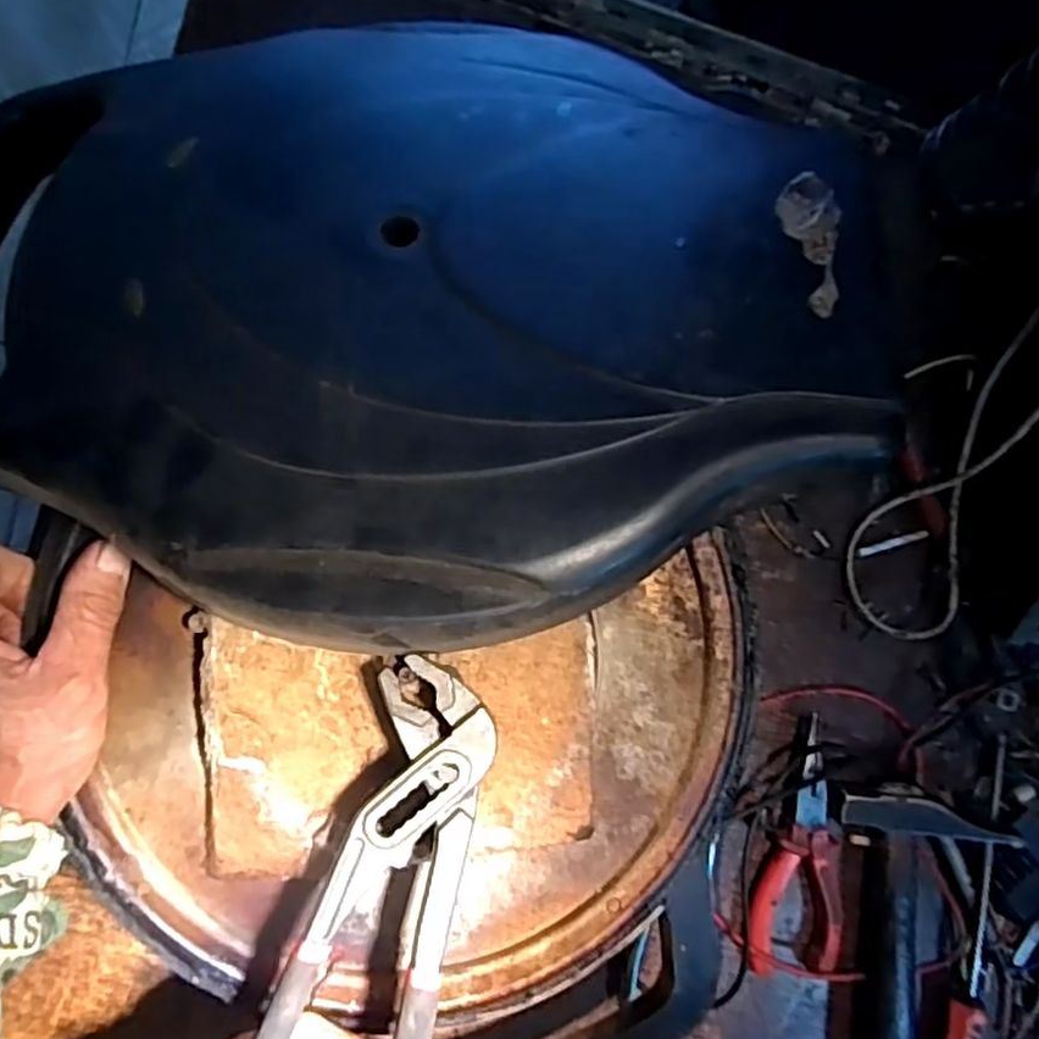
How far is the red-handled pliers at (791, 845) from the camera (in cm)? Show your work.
Edge pixels: (808, 714), (808, 975)
Actual size parallel to the image plane ~ 14.6 cm
Apparent size = 975 - 714 = 261 px
Focal length ~ 770 px
Distance = focal length * actual size / apparent size = 770 * 14.6 / 261 = 43.1 cm
